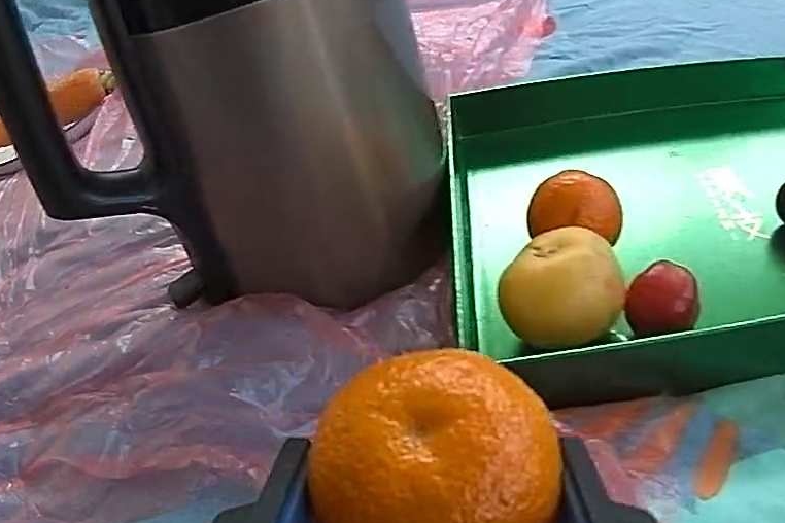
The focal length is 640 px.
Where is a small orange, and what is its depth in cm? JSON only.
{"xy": [436, 463], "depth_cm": 9.4}
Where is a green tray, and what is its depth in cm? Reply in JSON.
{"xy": [698, 143], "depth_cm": 35.0}
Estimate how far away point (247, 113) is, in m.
0.244
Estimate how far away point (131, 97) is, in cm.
24.8
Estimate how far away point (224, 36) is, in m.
0.219
